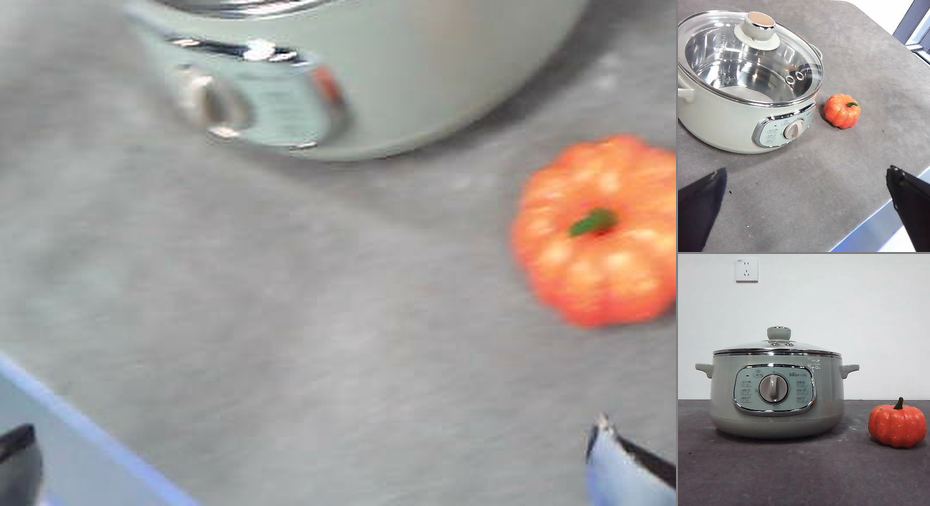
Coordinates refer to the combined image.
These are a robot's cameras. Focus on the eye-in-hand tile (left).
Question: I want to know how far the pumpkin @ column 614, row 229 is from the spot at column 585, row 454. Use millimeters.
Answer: Close to 99 millimeters.

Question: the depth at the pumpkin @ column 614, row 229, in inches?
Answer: Approximately 12.8 inches.

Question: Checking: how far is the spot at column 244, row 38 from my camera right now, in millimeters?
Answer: It's about 339 millimeters away.

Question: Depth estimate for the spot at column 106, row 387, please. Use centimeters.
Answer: That's 43.4 centimeters.

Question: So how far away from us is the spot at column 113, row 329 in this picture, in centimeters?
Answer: Roughly 44.8 centimeters.

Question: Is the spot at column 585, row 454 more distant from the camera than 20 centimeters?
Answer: yes

